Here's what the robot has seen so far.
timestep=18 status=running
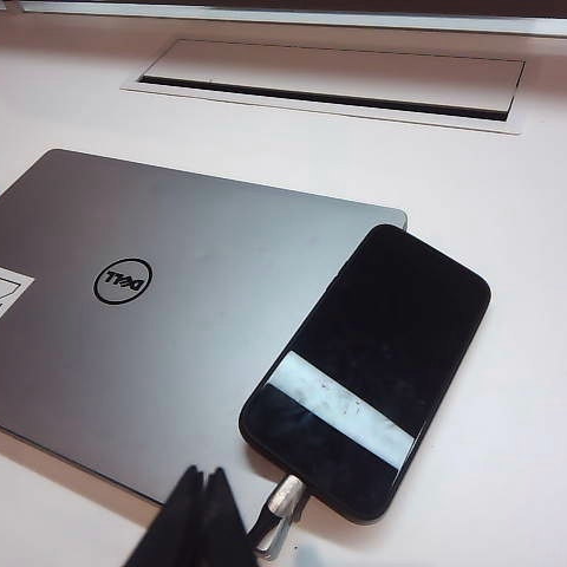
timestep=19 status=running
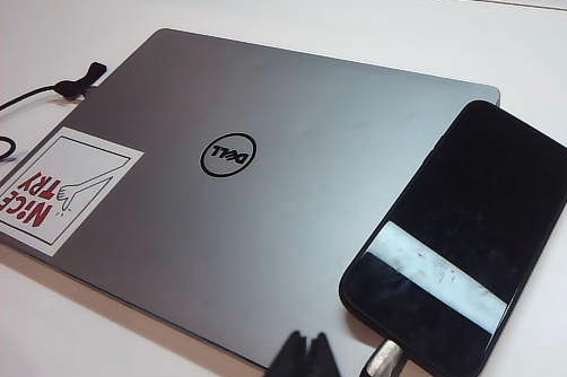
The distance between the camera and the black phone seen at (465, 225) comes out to 283 mm.
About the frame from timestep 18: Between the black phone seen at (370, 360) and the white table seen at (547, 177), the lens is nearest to the black phone.
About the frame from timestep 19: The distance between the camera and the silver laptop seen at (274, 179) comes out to 337 mm.
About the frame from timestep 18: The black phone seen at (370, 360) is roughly 80 mm across.
